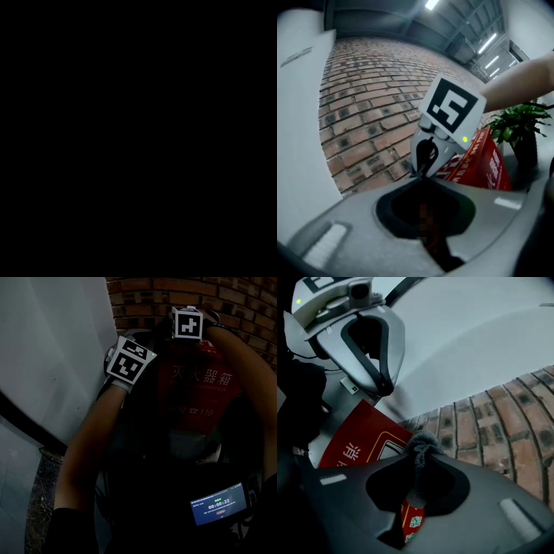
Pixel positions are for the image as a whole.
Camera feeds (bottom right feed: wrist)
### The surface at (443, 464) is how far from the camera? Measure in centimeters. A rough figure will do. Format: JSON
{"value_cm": 7}

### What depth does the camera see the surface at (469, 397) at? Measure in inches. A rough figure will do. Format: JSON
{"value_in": 10}

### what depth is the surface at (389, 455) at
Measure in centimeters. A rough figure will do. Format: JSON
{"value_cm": 10}

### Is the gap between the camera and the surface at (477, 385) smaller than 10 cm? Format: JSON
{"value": false}

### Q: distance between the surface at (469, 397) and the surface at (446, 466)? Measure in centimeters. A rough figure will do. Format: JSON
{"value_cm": 27}

